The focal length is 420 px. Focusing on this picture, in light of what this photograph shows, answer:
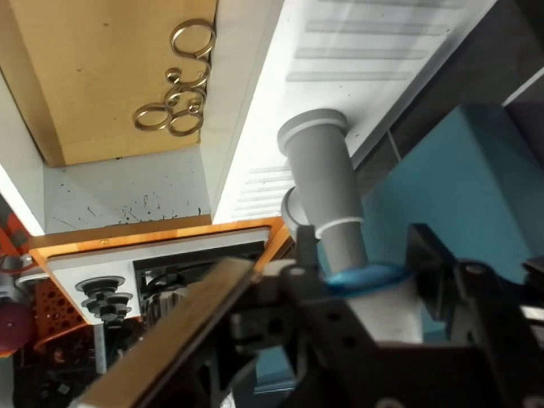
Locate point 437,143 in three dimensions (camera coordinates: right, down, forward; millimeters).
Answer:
(88, -32, 217)

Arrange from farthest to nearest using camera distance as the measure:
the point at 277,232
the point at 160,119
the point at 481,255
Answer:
the point at 277,232, the point at 160,119, the point at 481,255

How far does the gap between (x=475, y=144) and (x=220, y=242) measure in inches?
11.84

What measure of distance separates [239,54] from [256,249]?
0.24 meters

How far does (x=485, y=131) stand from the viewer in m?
0.20

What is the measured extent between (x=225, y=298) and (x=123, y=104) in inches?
11.72

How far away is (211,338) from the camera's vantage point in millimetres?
105

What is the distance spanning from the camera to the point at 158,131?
1.346 ft

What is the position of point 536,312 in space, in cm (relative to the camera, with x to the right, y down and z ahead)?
(6.3, 2.6, 9.6)

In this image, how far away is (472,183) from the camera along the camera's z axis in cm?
19.5

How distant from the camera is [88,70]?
1.054ft

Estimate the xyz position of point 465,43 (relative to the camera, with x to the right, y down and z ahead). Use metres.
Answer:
(0.111, -0.092, 0.233)

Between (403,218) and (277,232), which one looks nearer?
(403,218)

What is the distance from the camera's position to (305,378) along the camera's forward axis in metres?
0.08

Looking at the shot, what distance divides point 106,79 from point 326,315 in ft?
1.00

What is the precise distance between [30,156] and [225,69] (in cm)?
18.8

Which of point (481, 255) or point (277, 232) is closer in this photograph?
point (481, 255)

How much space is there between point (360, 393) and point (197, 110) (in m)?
0.35

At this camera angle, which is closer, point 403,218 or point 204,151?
point 403,218

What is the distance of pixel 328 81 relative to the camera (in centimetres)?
24.6

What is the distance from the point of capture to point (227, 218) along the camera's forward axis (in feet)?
1.34

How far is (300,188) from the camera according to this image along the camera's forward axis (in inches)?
10.88

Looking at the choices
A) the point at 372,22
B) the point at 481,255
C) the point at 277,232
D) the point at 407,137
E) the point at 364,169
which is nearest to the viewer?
the point at 481,255
